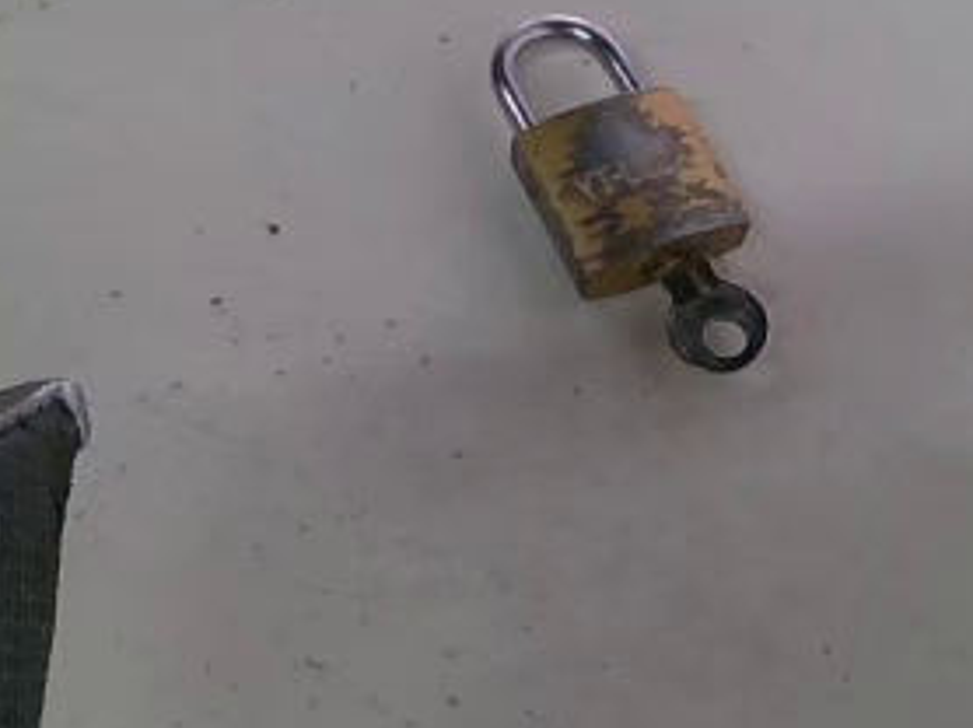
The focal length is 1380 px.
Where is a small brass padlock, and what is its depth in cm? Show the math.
Location: (621, 173)
Edge pixels: (554, 236), (712, 153)
Size in pixels = sqrt((712 - 554)**2 + (236 - 153)**2) = 178 px
Physical size ~ 2.2 cm
Distance = focal length * physical size / size in pixels = 1380 * 2.2 / 178 = 17.1 cm
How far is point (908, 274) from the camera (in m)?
0.171
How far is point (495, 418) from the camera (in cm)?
16.4
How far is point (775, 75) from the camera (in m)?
0.188
